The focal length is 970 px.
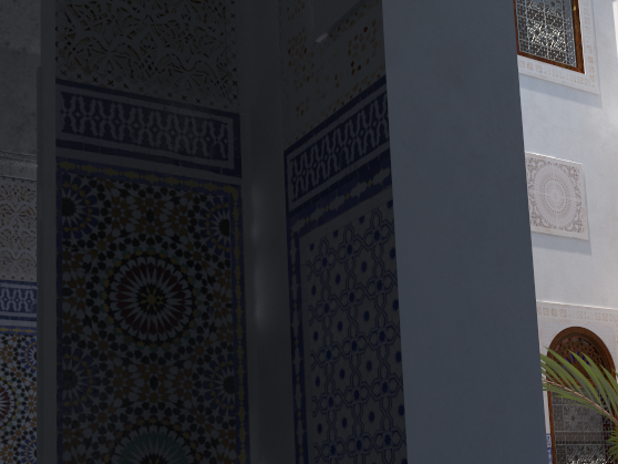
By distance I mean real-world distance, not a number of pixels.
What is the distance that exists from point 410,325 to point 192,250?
0.65 meters

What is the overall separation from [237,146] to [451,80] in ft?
2.08

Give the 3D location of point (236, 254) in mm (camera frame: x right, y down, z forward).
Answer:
(-103, 33, 1415)

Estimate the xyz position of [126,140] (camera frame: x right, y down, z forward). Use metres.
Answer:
(-0.25, -0.12, 1.39)

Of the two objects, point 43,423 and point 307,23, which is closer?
point 43,423

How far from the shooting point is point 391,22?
0.86 meters

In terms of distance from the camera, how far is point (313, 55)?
1.29 m

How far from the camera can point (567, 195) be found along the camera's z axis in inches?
260

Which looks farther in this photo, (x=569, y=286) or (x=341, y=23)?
(x=569, y=286)

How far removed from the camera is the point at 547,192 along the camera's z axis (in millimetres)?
6511

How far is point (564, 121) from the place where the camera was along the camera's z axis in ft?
22.2

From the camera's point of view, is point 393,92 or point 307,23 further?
point 307,23

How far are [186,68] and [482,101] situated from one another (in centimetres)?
67

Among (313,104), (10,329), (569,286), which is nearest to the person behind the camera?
(313,104)

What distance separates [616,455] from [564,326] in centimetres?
93

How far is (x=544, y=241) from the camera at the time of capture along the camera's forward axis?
6386 mm

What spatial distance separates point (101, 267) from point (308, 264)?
280mm

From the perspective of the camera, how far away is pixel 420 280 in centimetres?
80

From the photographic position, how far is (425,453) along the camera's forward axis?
754 mm

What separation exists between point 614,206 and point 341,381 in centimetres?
606

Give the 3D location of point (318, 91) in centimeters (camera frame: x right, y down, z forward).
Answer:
(1, -17, 127)

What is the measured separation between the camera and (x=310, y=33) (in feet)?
4.28

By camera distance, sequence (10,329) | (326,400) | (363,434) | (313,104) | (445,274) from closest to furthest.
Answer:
(445,274) → (363,434) → (326,400) → (313,104) → (10,329)
